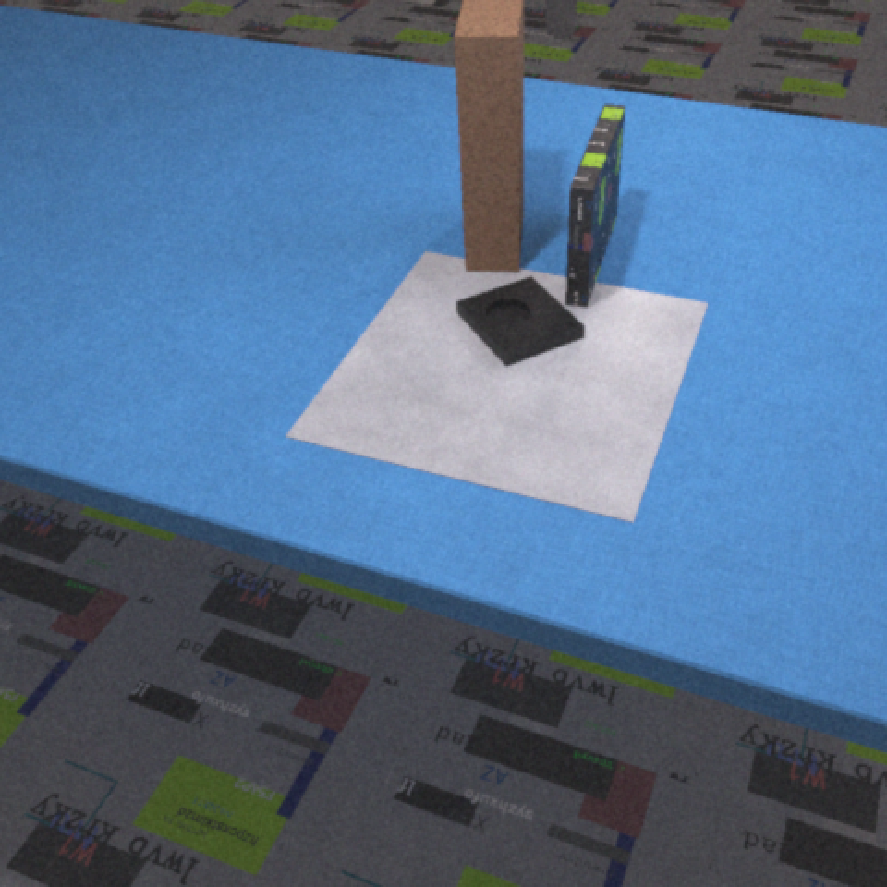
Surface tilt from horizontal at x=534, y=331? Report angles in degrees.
0°
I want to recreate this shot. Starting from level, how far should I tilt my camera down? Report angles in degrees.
43°
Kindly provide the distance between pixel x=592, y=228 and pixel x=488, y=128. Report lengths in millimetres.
112 millimetres
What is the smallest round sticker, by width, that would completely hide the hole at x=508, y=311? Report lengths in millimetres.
36 millimetres
